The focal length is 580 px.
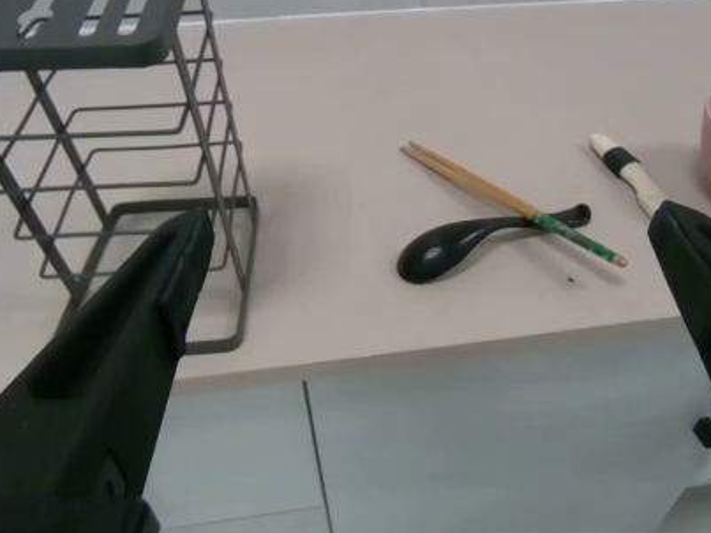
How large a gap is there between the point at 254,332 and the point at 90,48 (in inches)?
7.71

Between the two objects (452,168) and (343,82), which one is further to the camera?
(343,82)

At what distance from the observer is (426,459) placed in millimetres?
491

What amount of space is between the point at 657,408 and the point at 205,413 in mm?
367

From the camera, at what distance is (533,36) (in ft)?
2.42

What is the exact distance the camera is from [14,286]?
1.411 feet

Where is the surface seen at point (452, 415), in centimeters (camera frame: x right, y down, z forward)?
(7.4, 11.5, 44.4)

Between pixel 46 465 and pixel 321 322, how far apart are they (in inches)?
12.46

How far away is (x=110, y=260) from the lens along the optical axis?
44.2 cm

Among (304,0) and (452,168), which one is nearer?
(452,168)

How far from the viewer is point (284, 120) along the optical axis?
23.32 inches

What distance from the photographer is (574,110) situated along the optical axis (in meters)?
0.59

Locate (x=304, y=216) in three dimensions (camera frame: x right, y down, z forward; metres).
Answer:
(-0.041, -0.041, 0.472)

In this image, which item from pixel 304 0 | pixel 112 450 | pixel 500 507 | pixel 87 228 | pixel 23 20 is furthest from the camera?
pixel 304 0

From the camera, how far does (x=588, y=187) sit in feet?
1.59

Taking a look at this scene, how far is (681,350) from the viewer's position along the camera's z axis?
419 millimetres

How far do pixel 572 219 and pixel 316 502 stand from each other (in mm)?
330

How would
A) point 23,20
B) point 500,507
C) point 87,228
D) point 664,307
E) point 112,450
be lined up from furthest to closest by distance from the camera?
point 500,507
point 87,228
point 664,307
point 23,20
point 112,450

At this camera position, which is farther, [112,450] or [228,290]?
[228,290]

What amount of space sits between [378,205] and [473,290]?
0.12m

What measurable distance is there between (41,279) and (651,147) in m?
0.53

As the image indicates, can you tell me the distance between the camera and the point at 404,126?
22.61 inches

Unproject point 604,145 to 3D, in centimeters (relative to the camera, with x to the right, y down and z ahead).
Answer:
(22.5, -11.0, 51.2)
